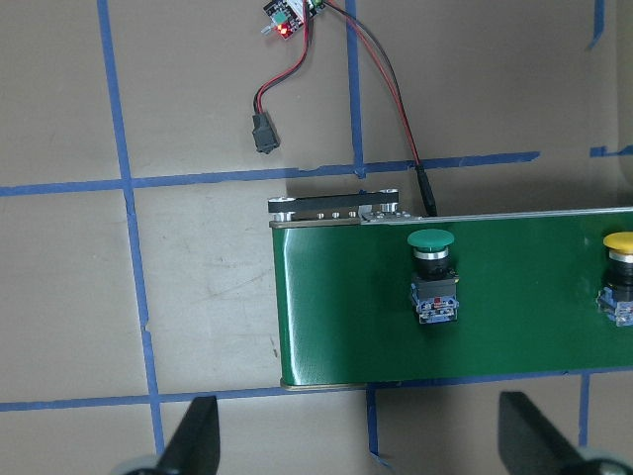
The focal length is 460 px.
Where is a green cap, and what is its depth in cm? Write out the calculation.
Pixel: (427, 239)
Opposite edges: (407, 240), (454, 240)
Span in the image = 454 - 407 = 47 px
Actual span: about 4.0 cm
Distance from the camera = focal length * actual span / span in the image = 460 * 4.0 / 47 = 39.1 cm
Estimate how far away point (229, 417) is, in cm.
51.6
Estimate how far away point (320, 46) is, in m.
0.451
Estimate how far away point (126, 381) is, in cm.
50.7
